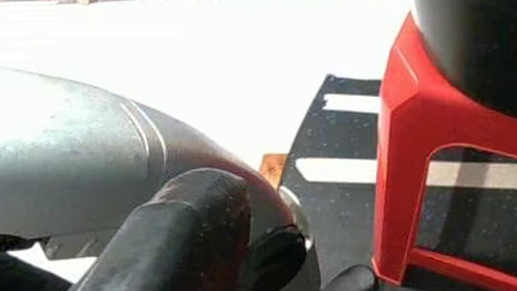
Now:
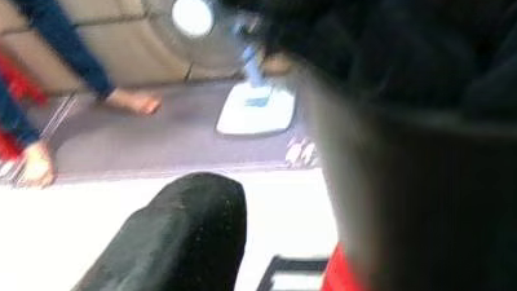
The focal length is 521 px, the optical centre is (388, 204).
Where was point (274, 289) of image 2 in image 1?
[327, 107]
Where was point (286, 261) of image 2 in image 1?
[340, 81]
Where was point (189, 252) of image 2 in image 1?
on the gripper
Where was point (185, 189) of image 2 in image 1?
on the gripper
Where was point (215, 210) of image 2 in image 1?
on the gripper
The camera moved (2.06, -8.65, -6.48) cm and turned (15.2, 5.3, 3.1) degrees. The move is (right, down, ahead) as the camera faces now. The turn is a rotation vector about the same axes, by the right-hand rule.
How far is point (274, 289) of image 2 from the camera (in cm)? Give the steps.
Same point in image 1: (327, 107)
Lens distortion: small
With the camera's turn undone = (327, 107) rotated by (-15.2, -5.3, -3.1) degrees = (277, 251)
Shift in y = 251 - 289 = -38 px
Pixels from centre = 251 - 204 = 47 px
Depth = (focal length · move down - pixels from centre · move ahead) / shift = (521 · (-8.65) - 47 · (-6.48)) / (-38) = (-4506.65 - (-304.56)) / (-38) = -4202.09 / (-38) = 110.6 cm
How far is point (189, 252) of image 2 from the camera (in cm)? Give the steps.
Same point in image 1: it moves with the camera, so can't triangulate
Depth by eye ≈ 6.9 cm
